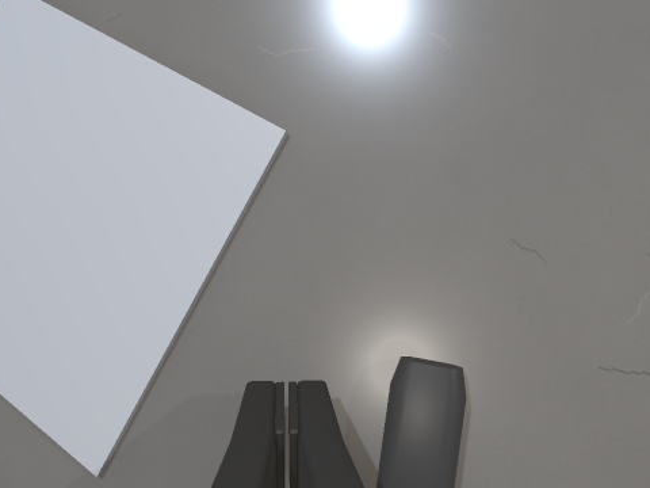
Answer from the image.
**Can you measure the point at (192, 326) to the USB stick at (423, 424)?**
6cm

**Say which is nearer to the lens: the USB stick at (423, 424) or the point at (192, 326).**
the USB stick at (423, 424)

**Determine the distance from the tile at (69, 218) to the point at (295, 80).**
7cm

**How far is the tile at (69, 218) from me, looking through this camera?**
15cm

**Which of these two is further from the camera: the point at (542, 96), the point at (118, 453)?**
the point at (118, 453)

